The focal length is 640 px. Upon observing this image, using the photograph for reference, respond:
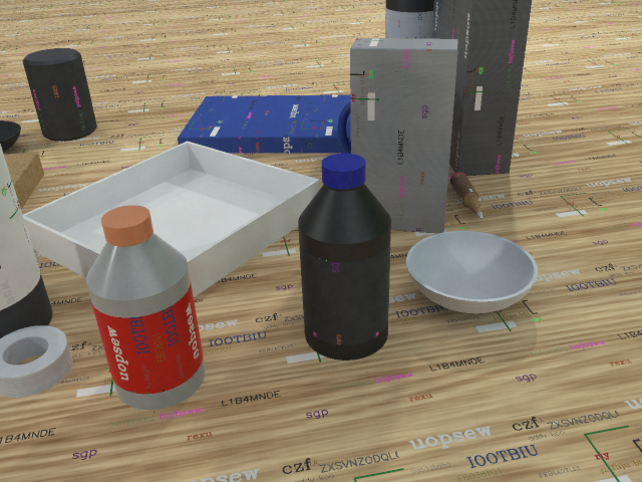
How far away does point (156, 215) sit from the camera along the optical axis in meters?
0.679

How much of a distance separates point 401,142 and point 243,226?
166 mm

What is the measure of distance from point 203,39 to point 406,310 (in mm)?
1005

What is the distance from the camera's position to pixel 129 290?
1.294ft

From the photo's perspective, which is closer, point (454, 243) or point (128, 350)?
point (128, 350)

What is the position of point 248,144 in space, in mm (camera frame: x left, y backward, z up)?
(93, -814, 124)

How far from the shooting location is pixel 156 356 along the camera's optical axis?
420mm

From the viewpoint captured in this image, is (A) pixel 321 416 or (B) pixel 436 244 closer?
(A) pixel 321 416

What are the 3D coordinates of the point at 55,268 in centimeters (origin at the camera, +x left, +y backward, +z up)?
(25.0, -60.1, -2.6)

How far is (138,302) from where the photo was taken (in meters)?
0.396

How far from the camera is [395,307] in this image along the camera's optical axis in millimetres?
532

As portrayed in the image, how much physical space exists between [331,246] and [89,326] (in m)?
0.229

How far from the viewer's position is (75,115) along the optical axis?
2.837ft

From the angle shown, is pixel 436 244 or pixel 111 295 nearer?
pixel 111 295

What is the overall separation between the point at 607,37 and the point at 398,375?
3.481 feet

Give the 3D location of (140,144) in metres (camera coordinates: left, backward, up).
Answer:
(0.243, -0.860, 0.131)

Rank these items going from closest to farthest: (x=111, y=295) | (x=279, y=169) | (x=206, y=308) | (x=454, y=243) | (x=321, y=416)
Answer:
(x=111, y=295) < (x=321, y=416) < (x=206, y=308) < (x=454, y=243) < (x=279, y=169)

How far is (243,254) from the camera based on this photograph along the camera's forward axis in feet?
1.947

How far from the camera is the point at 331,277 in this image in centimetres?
44.2

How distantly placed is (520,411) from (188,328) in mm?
231

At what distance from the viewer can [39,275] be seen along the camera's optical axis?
51.7cm

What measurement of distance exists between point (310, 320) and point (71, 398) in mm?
179

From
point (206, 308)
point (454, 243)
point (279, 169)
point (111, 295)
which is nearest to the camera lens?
point (111, 295)
